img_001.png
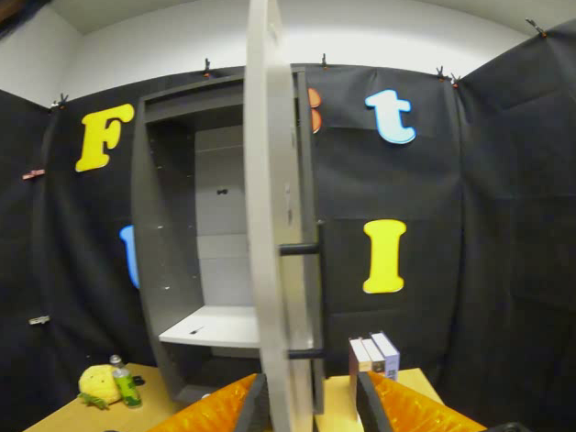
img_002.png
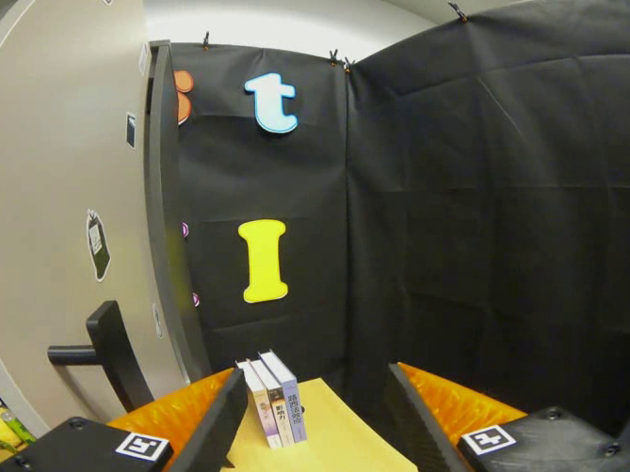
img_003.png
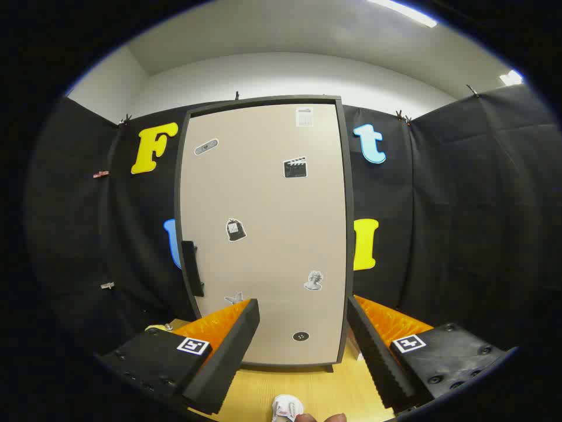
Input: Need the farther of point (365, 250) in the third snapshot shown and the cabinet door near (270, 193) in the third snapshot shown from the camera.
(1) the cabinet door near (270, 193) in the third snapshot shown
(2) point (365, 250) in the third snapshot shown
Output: (2)
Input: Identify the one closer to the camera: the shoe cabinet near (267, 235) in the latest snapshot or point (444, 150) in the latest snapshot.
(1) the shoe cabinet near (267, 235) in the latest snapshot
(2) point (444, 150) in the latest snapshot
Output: (1)
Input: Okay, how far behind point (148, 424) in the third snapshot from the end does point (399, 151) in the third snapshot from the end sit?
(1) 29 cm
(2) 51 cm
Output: (2)
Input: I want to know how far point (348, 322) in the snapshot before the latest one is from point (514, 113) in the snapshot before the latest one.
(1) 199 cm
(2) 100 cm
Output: (2)
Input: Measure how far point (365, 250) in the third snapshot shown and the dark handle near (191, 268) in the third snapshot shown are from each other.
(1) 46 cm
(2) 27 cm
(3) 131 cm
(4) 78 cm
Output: (4)
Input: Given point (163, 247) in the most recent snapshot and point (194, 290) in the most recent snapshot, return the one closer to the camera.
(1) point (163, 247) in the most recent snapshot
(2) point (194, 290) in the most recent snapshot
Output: (2)
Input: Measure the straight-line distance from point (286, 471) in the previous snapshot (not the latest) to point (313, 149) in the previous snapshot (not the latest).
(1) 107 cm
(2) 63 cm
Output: (1)
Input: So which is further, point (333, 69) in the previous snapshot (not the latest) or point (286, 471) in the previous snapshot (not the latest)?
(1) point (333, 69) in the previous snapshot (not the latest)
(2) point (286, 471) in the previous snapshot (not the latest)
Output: (1)
